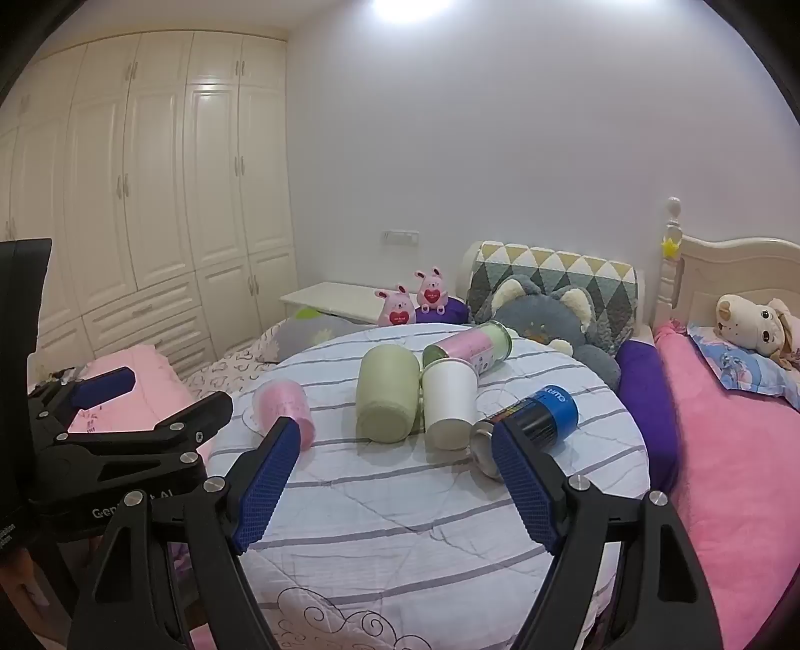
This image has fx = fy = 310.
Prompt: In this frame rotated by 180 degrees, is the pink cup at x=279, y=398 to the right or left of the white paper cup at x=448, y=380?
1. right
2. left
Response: 1. right

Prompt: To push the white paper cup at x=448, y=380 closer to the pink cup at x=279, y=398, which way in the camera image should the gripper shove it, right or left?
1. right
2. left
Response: 2. left

